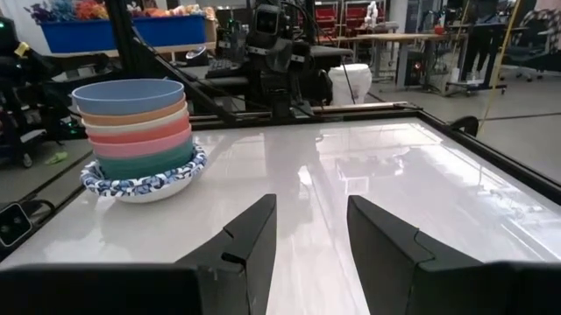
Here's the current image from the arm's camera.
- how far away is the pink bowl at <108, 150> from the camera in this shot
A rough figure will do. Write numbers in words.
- three hundred ninety-two millimetres
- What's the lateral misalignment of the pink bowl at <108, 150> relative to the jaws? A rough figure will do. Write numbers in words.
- two hundred fifty-five millimetres to the left
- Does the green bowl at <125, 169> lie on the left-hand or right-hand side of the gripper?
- left
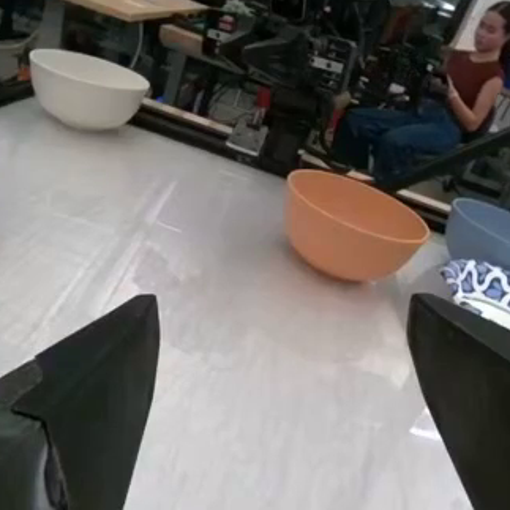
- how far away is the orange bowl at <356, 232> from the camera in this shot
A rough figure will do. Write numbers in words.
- four hundred seventy-one millimetres
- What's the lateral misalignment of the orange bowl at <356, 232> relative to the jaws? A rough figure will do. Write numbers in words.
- ninety-eight millimetres to the right
